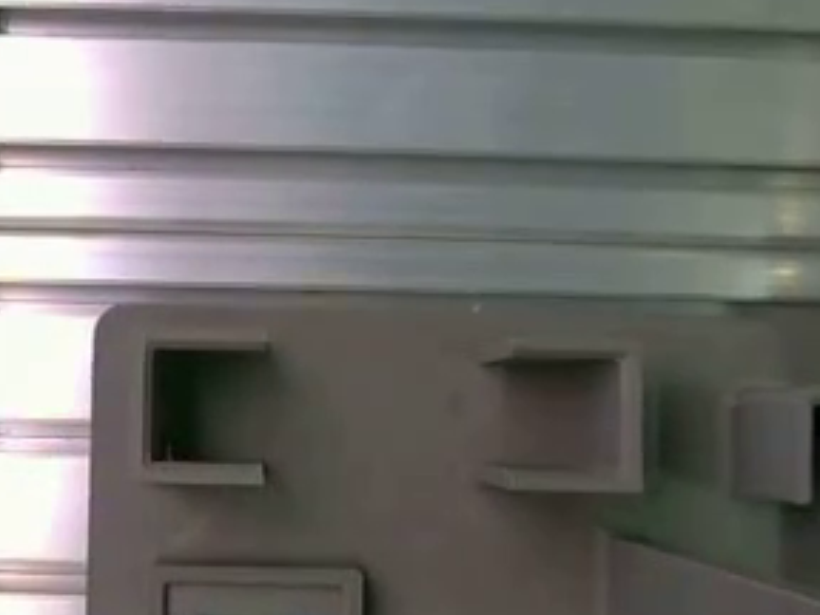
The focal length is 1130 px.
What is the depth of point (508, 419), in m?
0.316
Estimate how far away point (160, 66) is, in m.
0.325
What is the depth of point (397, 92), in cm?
32.5
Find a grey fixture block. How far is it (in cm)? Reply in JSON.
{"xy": [277, 596], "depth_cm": 30.4}
